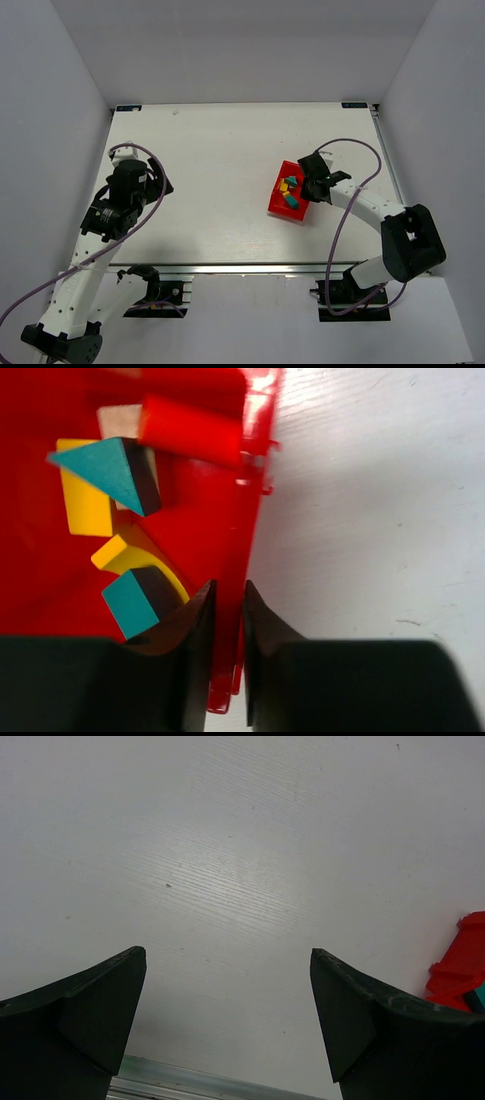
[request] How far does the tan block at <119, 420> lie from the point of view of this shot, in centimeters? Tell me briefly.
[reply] Approximately 14.9cm.
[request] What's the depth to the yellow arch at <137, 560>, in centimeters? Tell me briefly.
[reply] Approximately 17.6cm.
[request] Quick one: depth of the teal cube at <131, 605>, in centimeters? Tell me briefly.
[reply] Close to 16.6cm.
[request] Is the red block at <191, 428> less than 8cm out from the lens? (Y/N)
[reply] N
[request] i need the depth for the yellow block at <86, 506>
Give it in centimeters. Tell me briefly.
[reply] It's about 15.9cm away.
